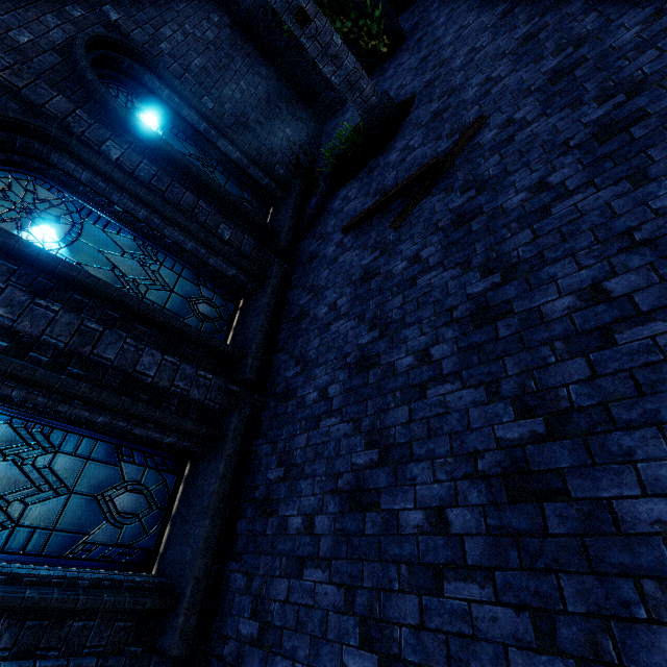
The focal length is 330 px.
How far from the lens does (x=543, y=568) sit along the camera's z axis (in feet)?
6.66

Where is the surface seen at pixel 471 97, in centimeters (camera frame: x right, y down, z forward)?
(219, -374, 529)

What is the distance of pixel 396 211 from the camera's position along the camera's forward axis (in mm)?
5262

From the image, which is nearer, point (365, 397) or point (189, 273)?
point (365, 397)

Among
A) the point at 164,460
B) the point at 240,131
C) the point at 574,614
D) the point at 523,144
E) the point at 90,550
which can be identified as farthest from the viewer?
the point at 240,131

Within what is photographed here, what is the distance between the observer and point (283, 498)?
13.0ft

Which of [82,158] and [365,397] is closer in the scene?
[365,397]

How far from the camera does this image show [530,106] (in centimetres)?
415

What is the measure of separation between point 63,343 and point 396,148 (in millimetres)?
6165

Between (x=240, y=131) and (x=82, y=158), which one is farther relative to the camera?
(x=240, y=131)

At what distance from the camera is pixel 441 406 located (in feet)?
10.0

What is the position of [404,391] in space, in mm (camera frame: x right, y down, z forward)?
(735, 596, 3434)

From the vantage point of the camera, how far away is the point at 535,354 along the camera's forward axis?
2.67 m

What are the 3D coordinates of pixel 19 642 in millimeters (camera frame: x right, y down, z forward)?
(-2615, 2572, 2775)

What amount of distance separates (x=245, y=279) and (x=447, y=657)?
5.49m

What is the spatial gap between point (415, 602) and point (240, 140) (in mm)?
8121

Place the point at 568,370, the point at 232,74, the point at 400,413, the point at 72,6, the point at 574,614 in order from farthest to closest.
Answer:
the point at 232,74
the point at 72,6
the point at 400,413
the point at 568,370
the point at 574,614

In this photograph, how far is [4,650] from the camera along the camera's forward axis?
2.71m

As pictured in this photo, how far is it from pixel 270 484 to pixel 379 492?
5.80 feet

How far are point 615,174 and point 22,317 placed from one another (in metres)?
5.91

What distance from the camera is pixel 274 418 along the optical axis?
4.92 meters

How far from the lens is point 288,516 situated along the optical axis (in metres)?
3.77

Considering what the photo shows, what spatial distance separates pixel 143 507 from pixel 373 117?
7.76 meters
